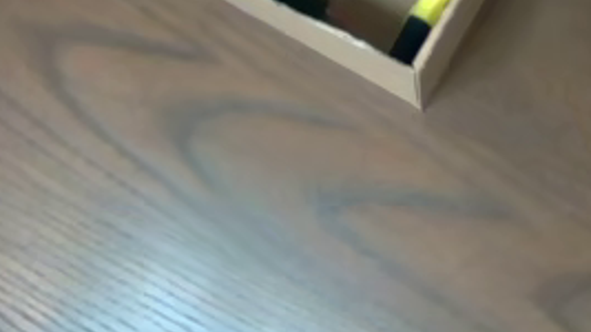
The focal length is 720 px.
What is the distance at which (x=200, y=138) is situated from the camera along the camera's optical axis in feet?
1.415

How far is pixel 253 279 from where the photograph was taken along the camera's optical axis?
0.418m

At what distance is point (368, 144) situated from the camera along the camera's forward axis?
1.354 ft

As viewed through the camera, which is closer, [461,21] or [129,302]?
[461,21]

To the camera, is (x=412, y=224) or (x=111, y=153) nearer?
(x=412, y=224)

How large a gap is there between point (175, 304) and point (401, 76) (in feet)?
0.617

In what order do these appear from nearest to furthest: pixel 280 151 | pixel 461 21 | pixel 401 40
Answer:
pixel 461 21
pixel 401 40
pixel 280 151

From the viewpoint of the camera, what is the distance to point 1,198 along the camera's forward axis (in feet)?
1.479

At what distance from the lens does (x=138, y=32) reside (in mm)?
444

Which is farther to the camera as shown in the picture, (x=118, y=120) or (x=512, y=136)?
(x=118, y=120)

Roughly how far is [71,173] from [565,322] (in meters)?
0.296

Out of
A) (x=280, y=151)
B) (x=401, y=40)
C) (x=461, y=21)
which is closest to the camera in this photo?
(x=461, y=21)

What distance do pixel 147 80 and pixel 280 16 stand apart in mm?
117

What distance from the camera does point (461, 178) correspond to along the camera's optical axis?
1.315 feet

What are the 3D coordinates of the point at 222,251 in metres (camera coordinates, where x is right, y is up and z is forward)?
(-0.040, -0.049, 0.423)

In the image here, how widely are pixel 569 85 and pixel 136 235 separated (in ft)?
0.866

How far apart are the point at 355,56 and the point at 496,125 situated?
0.101 m

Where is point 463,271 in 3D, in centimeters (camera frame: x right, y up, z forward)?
(9.5, -5.9, 39.6)

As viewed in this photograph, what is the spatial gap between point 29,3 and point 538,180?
0.317 metres

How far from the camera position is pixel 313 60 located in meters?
0.423

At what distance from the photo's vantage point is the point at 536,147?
39.4 cm

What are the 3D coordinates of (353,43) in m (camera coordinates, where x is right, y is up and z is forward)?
(0.026, 0.054, 0.320)

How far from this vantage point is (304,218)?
0.416m
